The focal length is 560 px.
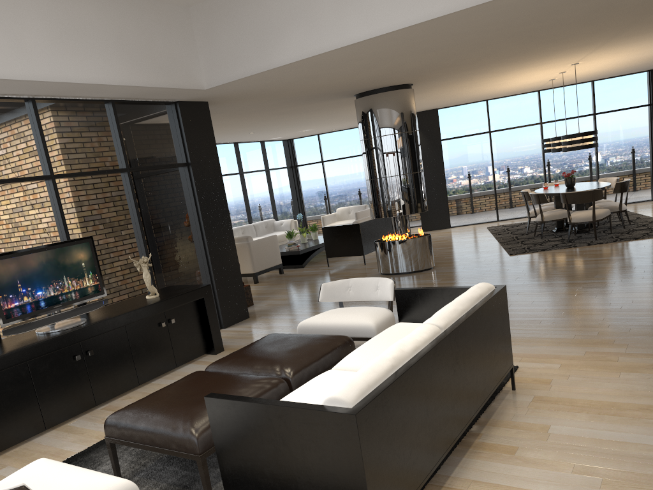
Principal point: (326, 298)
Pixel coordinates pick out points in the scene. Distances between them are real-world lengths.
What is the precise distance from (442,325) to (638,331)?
101 inches

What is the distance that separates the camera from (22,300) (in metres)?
4.56

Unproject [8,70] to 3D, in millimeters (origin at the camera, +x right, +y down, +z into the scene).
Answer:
(-2445, -1756, 4329)

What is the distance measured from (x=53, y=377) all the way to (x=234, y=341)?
7.05 ft

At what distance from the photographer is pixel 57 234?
533 centimetres

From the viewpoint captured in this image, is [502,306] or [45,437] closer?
[502,306]

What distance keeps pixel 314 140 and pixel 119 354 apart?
1081cm

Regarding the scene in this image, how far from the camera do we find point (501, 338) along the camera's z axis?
3649 mm

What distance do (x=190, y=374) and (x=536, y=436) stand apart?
2236 mm

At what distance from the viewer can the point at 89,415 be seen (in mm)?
4742

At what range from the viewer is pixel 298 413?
2277 millimetres

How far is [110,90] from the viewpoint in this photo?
5.34m

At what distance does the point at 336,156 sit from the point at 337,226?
5.12 meters

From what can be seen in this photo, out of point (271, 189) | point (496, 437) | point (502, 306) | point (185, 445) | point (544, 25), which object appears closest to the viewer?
point (185, 445)

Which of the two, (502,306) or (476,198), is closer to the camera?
(502,306)

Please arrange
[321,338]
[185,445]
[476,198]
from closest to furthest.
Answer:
1. [185,445]
2. [321,338]
3. [476,198]

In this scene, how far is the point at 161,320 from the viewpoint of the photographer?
5.45 m

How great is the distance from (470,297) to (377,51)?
3247mm

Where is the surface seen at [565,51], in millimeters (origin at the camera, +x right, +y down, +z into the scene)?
(3151, -3265, 7427)

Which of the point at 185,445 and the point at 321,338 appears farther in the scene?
the point at 321,338

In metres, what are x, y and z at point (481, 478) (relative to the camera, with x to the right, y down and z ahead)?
(0.80, 0.93, 2.91)

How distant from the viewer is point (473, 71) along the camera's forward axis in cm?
793

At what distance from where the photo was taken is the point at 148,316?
206 inches
